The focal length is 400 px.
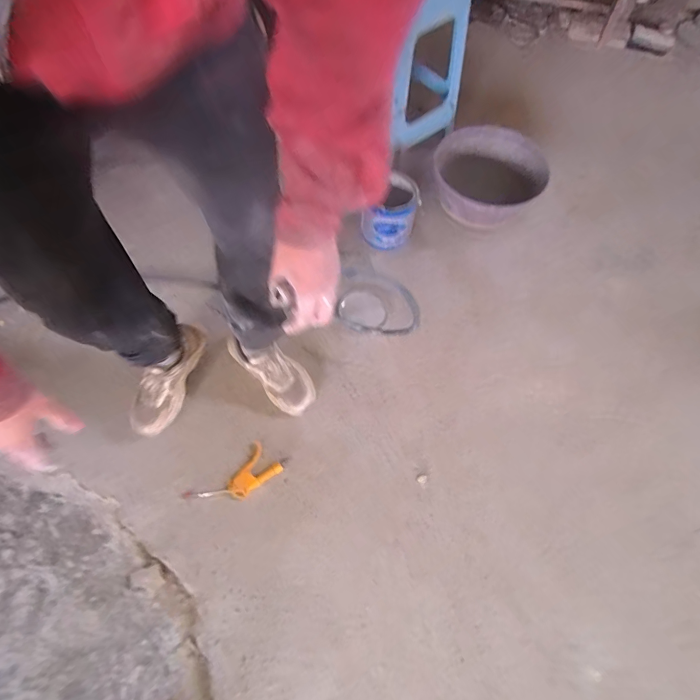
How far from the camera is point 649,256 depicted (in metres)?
1.250

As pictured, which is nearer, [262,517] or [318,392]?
[262,517]

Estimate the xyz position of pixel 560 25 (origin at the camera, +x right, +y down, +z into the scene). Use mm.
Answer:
(951, -1468, 1809)

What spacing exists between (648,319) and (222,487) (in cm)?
125.4

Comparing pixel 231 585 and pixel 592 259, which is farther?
pixel 592 259

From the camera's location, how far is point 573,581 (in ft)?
2.852

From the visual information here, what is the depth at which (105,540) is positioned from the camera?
35.00 inches

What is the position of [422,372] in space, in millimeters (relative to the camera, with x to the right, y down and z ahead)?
(195, 61, 1073)

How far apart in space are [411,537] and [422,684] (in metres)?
0.259

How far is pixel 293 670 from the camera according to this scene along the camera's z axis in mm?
782

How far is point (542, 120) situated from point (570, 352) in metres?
1.100

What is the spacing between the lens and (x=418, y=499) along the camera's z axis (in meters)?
0.934

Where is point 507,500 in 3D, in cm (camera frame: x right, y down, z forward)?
(37.1, 35.6, 94.6)

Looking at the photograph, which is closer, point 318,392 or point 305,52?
point 305,52

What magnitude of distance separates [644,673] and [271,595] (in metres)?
0.760

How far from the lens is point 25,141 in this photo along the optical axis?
1.527 ft

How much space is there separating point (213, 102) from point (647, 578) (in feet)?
3.961

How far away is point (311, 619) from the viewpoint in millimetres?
823

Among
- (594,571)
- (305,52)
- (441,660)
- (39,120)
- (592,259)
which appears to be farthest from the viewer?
(592,259)

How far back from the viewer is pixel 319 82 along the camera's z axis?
0.343m

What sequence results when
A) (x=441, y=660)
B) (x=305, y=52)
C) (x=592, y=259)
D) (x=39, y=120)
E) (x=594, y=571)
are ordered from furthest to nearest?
1. (x=592, y=259)
2. (x=594, y=571)
3. (x=441, y=660)
4. (x=39, y=120)
5. (x=305, y=52)

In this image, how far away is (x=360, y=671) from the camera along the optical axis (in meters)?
0.781

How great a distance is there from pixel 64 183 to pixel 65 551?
0.801 metres
